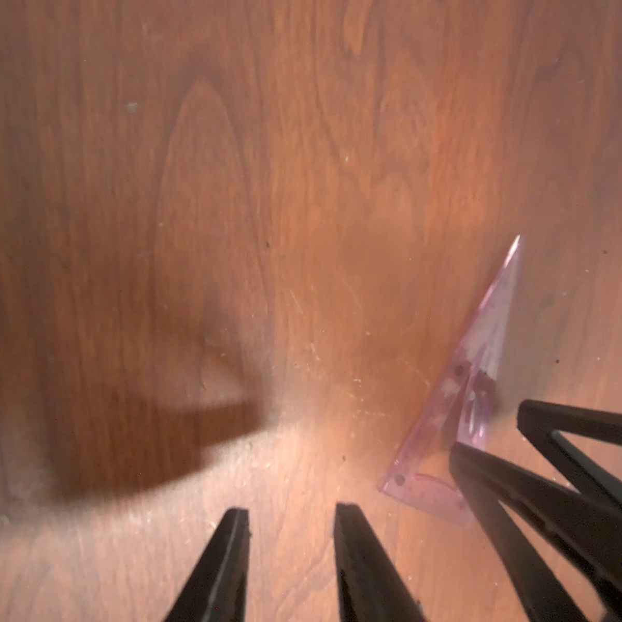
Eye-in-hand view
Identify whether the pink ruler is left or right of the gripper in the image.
right
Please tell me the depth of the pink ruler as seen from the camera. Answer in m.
0.155 m
